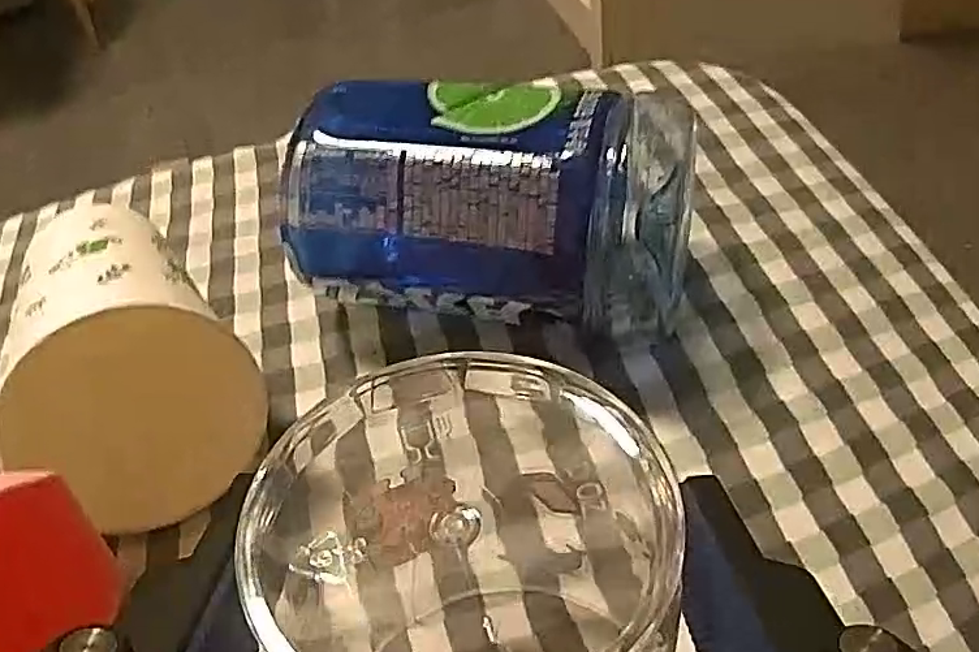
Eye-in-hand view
In pixel coordinates where y counts downward from the top row, which of the white paper cup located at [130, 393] or the blue plastic bottle located at [551, 193] has the smaller y value? the blue plastic bottle
An arrow drawn on the photo from the blue plastic bottle located at [551, 193] to the white paper cup points which way horizontally, left or right? left
If the arm must grab whichever item is horizontally nearer the right edge of the image, which does it take, the white paper cup or the blue plastic bottle located at [551, 193]? the blue plastic bottle
If the gripper ignored the item closer to the image's top edge, which of the white paper cup or the blue plastic bottle located at [551, 193] would it pick? the white paper cup
